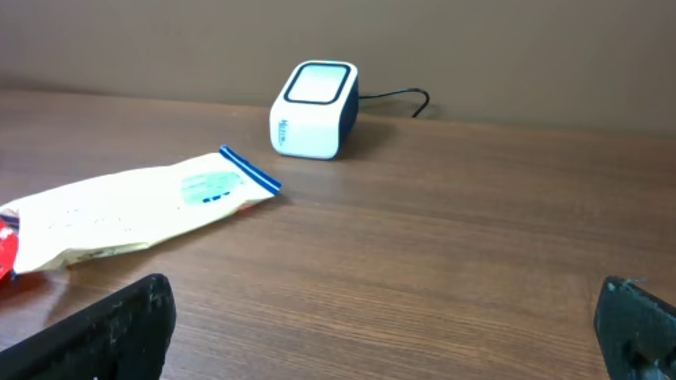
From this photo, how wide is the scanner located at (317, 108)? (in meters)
0.103 meters, roughly.
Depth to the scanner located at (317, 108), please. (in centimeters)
51.7 centimeters or so.
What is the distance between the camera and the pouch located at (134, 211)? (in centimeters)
39.2 centimeters from the camera.
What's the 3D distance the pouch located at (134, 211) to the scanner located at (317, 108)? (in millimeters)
Approximately 216 millimeters.
